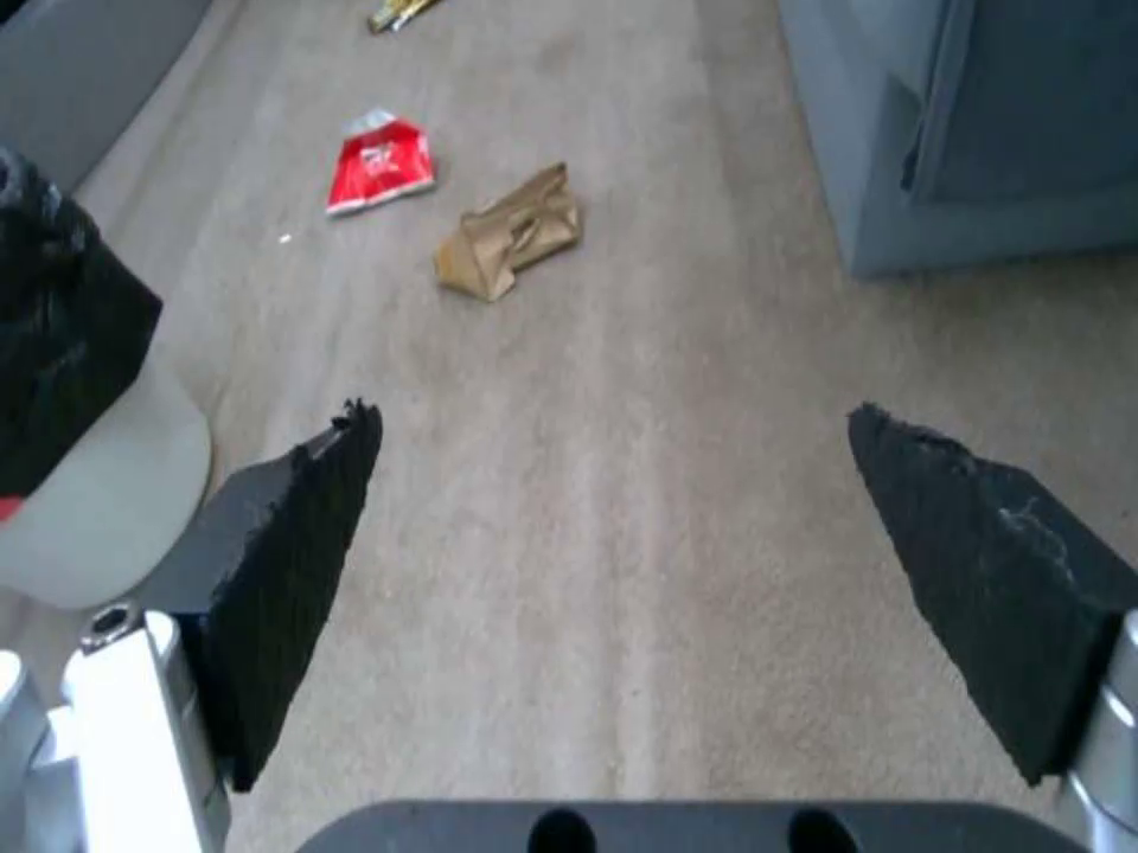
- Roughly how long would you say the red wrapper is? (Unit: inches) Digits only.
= 5.8
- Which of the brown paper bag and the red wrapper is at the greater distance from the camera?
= red wrapper
